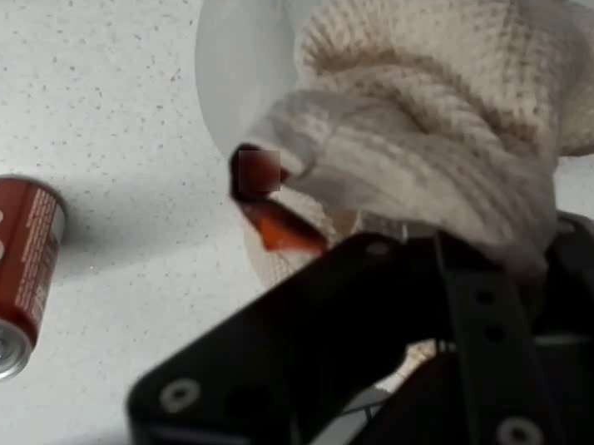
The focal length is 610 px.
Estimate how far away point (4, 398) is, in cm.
46.3
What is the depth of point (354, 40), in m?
0.16
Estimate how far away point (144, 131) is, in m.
0.35
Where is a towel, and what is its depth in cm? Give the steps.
Location: (472, 77)
Endpoints: (300, 30), (553, 172)
Size in the image = √((553 - 300)² + (172 - 30)²) = 290 px
Actual size ≈ 7.3 cm
Distance from the camera = focal length × actual size / size in the image = 610 × 7.3 / 290 = 15.4 cm
